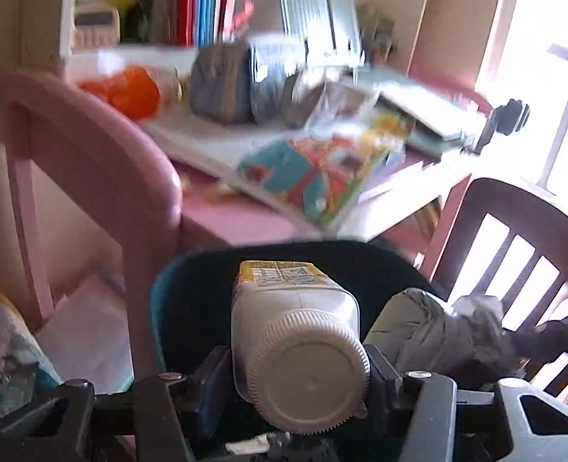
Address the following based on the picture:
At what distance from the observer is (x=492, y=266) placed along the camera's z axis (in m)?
0.59

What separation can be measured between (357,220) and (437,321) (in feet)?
0.99

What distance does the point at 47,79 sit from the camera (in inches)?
17.99

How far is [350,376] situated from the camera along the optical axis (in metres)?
0.11

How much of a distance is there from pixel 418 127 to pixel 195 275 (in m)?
0.53

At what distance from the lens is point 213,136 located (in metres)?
0.47

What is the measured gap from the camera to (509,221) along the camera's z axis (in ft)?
1.85

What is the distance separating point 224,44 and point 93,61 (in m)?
0.17

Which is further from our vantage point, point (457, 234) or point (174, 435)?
point (457, 234)

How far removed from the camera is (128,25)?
23.21 inches

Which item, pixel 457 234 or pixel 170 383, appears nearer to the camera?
pixel 170 383

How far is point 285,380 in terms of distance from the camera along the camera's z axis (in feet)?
0.37

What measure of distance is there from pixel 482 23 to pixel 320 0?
584 millimetres

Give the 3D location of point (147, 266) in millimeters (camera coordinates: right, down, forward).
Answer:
(-128, 33, 386)

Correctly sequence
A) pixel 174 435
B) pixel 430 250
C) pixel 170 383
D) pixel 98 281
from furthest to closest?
pixel 430 250
pixel 98 281
pixel 170 383
pixel 174 435

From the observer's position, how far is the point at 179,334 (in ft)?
1.09

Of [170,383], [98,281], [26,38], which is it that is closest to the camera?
[170,383]

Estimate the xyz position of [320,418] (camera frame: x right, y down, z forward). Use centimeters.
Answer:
(1.0, 5.4, 11.5)

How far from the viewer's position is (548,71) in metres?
2.29

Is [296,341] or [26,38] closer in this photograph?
[296,341]

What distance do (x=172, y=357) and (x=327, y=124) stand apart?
370mm

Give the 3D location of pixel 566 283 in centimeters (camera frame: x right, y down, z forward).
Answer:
(37.6, 6.5, 47.8)

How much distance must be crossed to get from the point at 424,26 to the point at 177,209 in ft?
3.95
